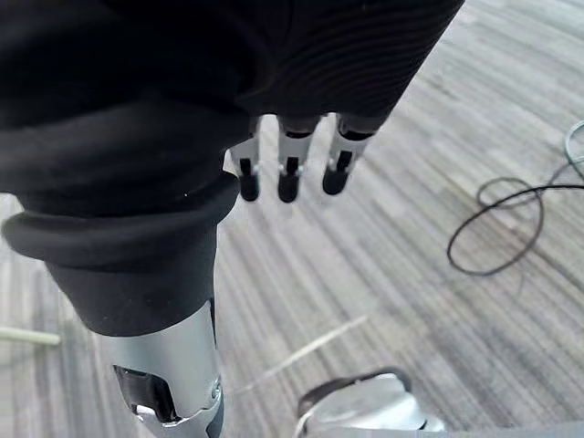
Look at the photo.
### Estimate depth: point column 541, row 106.
around 66.6 cm

### distance camera point column 91, row 361
around 65.6 cm

### Distance of point column 92, row 414 relative to point column 243, row 76?
around 80.4 cm

### Estimate how far from the lens point column 457, row 65 is.
around 78.7 cm

### camera to point column 304, row 91 distance pls
around 6.9 cm

### Which of point column 92, row 414 and point column 111, row 321 is at the greater distance from the camera?
point column 92, row 414

